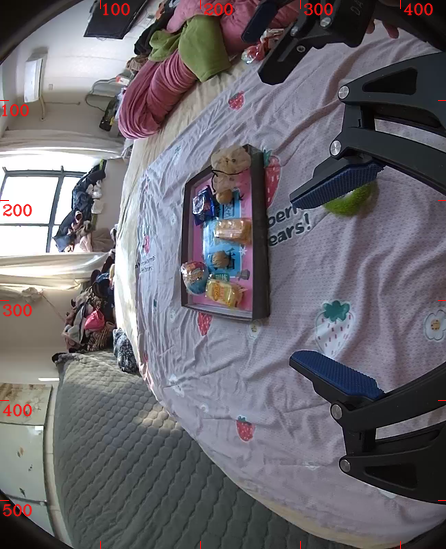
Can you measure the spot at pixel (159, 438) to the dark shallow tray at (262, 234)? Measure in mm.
757

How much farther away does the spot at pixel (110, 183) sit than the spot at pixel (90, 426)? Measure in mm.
1774

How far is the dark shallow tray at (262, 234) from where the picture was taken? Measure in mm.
327

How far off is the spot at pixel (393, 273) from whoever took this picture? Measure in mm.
179

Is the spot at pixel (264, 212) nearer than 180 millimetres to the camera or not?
No.

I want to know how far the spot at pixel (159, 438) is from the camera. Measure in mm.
565

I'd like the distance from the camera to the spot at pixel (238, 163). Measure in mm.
310

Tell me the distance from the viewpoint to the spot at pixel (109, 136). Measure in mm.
2194

